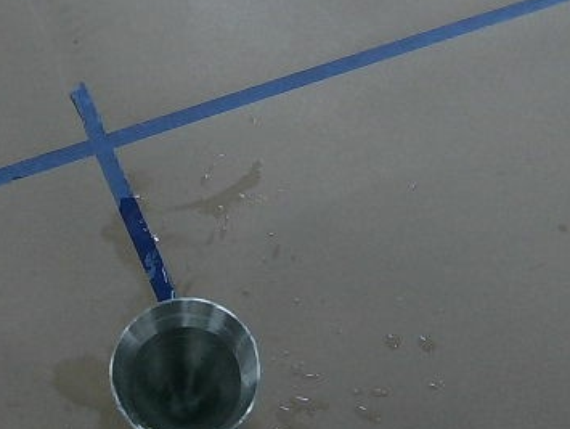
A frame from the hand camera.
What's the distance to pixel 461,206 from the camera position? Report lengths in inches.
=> 16.3 inches
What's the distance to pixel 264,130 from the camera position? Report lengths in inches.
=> 16.5 inches
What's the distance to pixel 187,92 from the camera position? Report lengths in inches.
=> 16.7 inches
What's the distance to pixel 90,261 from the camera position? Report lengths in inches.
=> 14.5 inches
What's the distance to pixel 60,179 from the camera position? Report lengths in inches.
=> 15.2 inches
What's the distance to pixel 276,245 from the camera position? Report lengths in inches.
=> 15.3 inches
